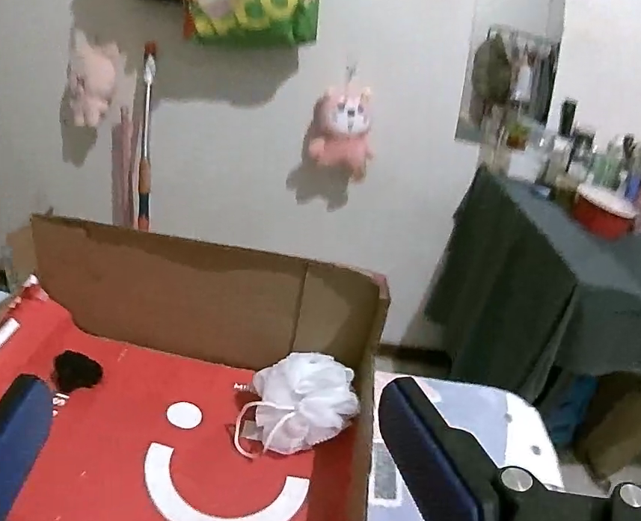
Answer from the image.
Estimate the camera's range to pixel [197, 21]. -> Roughly 100.7 centimetres.
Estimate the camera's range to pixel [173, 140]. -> Roughly 133.0 centimetres.
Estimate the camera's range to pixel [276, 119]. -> Roughly 129.7 centimetres.
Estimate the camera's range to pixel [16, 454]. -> Roughly 7.7 centimetres.
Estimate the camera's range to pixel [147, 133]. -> Roughly 121.2 centimetres.
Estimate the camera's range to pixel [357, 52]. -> Roughly 120.0 centimetres.
